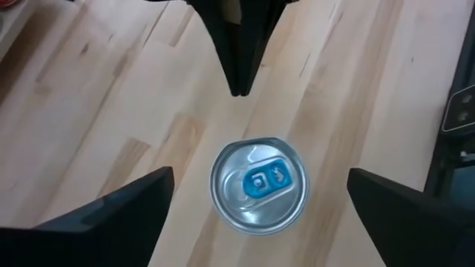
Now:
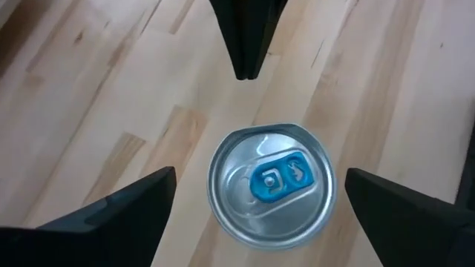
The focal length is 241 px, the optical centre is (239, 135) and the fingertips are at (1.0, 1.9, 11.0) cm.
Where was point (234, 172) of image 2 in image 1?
[230, 175]
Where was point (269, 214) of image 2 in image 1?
[257, 208]
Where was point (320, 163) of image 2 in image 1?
[297, 168]
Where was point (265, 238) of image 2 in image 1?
[255, 226]
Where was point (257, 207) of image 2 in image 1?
[248, 202]
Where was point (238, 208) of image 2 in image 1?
[234, 204]
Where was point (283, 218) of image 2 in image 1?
[268, 210]
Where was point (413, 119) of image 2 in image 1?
[388, 124]
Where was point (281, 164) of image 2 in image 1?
[267, 169]
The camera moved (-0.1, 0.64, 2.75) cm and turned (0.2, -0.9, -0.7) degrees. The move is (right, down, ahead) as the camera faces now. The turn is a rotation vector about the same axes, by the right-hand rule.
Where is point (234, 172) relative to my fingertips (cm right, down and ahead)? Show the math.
Match in image 1: (230, 175)
Lens distortion: small
Corrected for the turn = (230, 175) rotated by (-0.2, 0.9, 0.7) degrees = (233, 176)
Disparity in y = 176 - 172 = 4 px, too small to triangulate
Depth by eye: about 10.3 cm
Right of the camera = (x - centre x) * depth / focal length = (234 - 239) * 10.3 / 241 = -0.2 cm
Down from the camera = (y - centre y) * depth / focal length = (172 - 135) * 10.3 / 241 = 1.6 cm
From the fingertips = (right, down, depth) - fingertips = (-0.2, 1.6, 10.3) - (1.0, 1.9, 11.0) = (-1.2, -0.3, -0.7) cm
Would the fingertips close on that exact spot? yes
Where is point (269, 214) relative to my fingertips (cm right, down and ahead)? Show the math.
Match in image 1: (257, 208)
Lens distortion: small
Corrected for the turn = (257, 208) rotated by (-0.2, 0.9, 0.7) degrees = (260, 209)
Disparity in x = 260 - 269 = -9 px, too small to triangulate
Depth by eye: about 9.7 cm
Right of the camera = (x - centre x) * depth / focal length = (269 - 239) * 9.7 / 241 = 1.2 cm
Down from the camera = (y - centre y) * depth / focal length = (214 - 135) * 9.7 / 241 = 3.2 cm
From the fingertips = (right, down, depth) - fingertips = (1.2, 3.2, 9.7) - (1.0, 1.9, 11.0) = (0.2, 1.3, -1.3) cm
Would the fingertips close on that exact spot? yes
